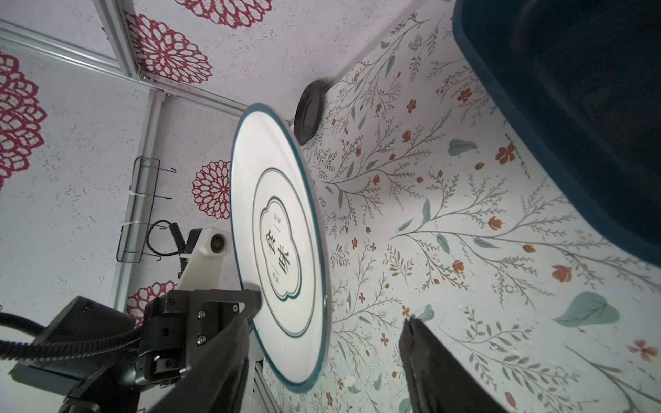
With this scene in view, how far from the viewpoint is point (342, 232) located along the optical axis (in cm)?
42.0

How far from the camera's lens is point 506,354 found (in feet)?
0.639

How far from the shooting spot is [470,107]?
0.814ft

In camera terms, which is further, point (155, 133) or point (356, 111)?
point (155, 133)

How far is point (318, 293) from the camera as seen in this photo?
118mm

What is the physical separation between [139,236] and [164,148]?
0.745ft

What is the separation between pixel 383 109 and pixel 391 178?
4.38 inches

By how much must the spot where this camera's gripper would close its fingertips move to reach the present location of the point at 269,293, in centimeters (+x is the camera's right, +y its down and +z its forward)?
(-4.9, 2.4, 10.4)

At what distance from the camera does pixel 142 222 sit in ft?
1.912

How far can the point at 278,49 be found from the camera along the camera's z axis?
50.0 cm

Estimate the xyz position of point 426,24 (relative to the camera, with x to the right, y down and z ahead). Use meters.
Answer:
(0.134, -0.225, 0.314)

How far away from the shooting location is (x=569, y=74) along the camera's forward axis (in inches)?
7.04

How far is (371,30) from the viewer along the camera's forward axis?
43.1cm

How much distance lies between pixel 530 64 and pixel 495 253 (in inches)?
6.14

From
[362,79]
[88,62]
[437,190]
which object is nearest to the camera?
[437,190]

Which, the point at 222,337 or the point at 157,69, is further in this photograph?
the point at 157,69

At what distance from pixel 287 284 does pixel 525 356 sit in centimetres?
19.7

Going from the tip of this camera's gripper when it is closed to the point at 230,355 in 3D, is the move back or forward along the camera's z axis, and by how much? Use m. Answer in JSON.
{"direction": "back", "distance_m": 0.018}

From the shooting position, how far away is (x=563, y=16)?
0.186 metres

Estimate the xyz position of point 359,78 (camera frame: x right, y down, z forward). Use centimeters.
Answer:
(5.9, -21.8, 43.9)

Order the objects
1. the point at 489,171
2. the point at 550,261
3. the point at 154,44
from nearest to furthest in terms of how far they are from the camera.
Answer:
the point at 550,261, the point at 489,171, the point at 154,44

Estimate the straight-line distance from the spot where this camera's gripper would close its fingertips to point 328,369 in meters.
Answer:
0.384

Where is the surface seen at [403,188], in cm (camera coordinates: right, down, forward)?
(10.2, -1.6, 31.2)

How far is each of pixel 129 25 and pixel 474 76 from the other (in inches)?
25.16

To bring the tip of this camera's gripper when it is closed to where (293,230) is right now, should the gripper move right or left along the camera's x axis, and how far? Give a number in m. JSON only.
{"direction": "left", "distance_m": 0.020}

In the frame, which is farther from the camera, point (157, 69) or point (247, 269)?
point (157, 69)

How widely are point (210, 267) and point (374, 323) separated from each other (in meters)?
0.229
